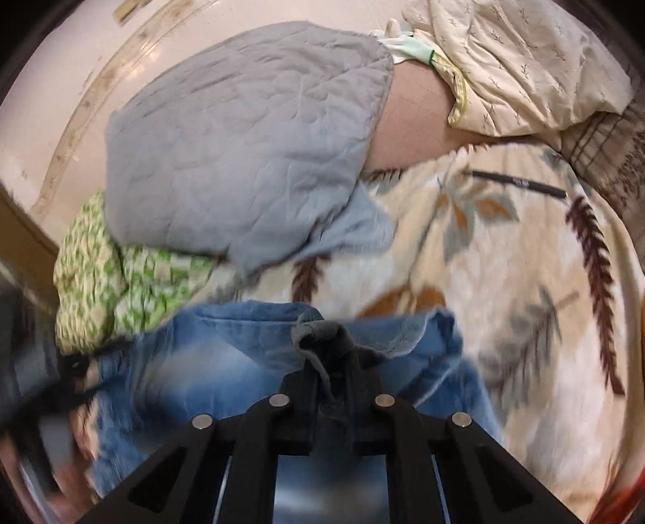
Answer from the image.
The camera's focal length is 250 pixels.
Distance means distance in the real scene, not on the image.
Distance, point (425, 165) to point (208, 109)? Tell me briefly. About 32.6 centimetres, straight-line.
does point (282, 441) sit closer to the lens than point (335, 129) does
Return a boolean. true
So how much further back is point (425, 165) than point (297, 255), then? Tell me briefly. I'd say 4.6 centimetres.
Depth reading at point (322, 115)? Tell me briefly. Approximately 26.6 centimetres.
